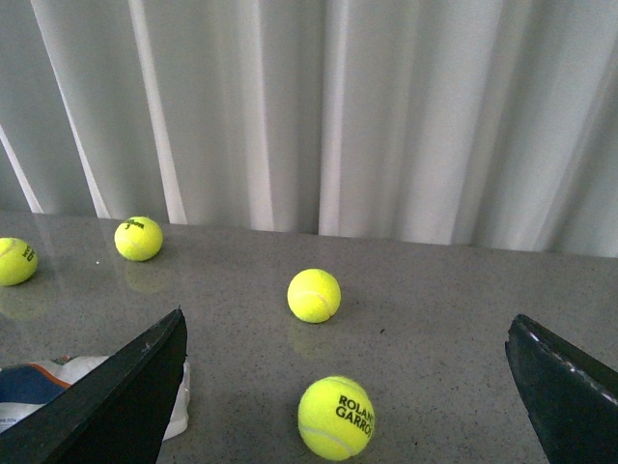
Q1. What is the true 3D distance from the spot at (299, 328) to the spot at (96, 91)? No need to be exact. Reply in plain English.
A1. Looks like 50 cm.

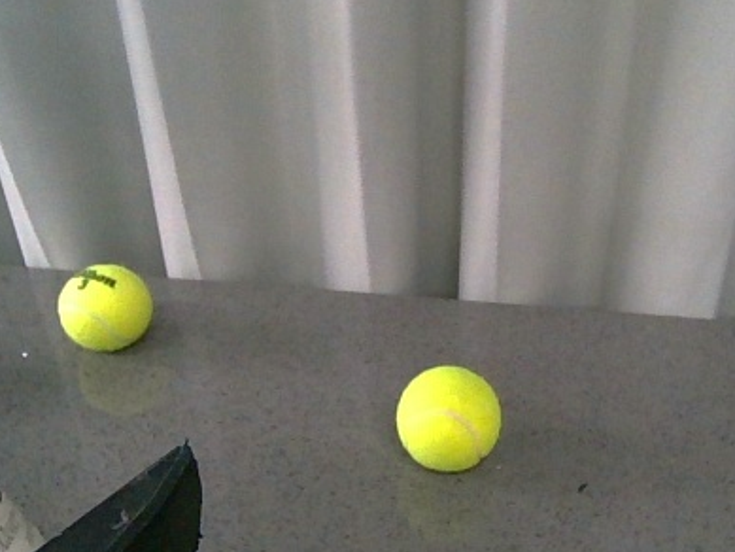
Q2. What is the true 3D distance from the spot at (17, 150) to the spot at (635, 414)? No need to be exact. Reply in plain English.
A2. Looks like 57 cm.

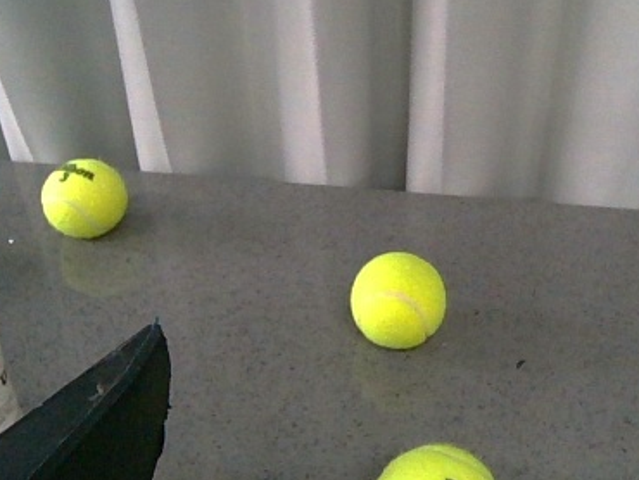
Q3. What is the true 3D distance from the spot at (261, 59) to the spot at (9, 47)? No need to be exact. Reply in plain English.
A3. Looks like 24 cm.

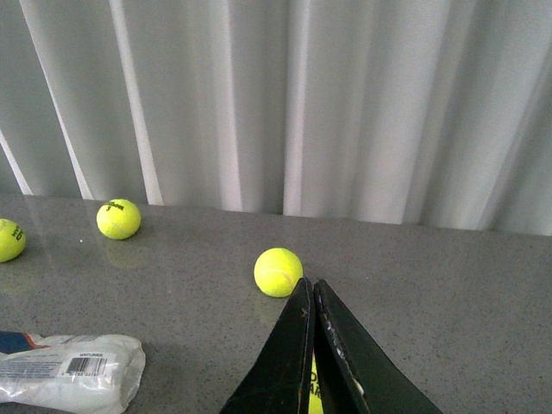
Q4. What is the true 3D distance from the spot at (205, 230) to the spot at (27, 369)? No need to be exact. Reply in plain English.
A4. Looks like 34 cm.

